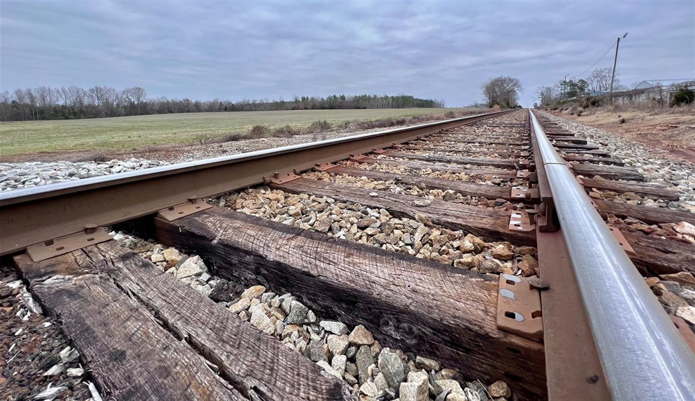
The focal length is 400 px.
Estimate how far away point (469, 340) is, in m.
0.835
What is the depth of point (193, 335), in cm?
84.7
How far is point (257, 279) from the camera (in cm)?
108.3
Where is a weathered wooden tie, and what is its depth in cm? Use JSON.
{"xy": [632, 188], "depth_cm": 174.2}
